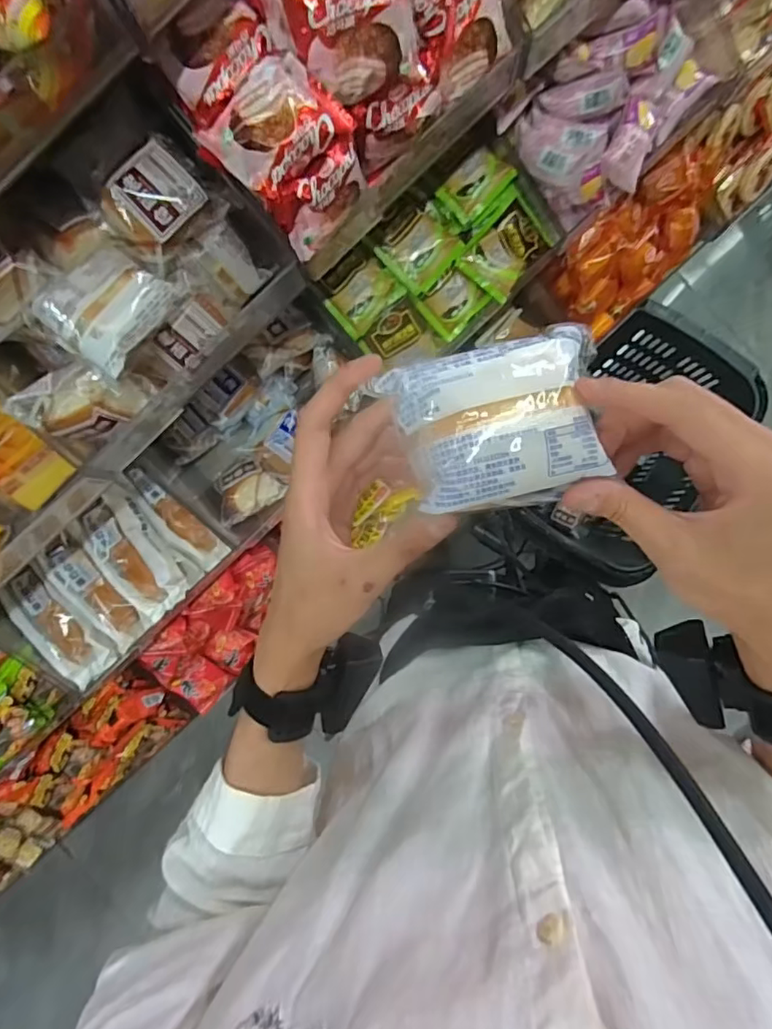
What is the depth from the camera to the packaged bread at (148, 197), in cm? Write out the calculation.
Edge pixels: (117, 229), (187, 159)
Real size across the view ≈ 9.1 cm
Apparent size = √((187 - 117)² + (229 - 159)²) = 99 px
Focal length ≈ 570 px
Depth = focal length · real size / apparent size = 570 · 9.1 / 99 = 52.4 cm
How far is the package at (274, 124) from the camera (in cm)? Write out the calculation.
Edge pixels: (231, 174), (318, 87)
Real size across the view ≈ 10.2 cm
Apparent size = √((318 - 231)² + (174 - 87)²) = 123 px
Depth = focal length · real size / apparent size = 570 · 10.2 / 123 = 47.3 cm
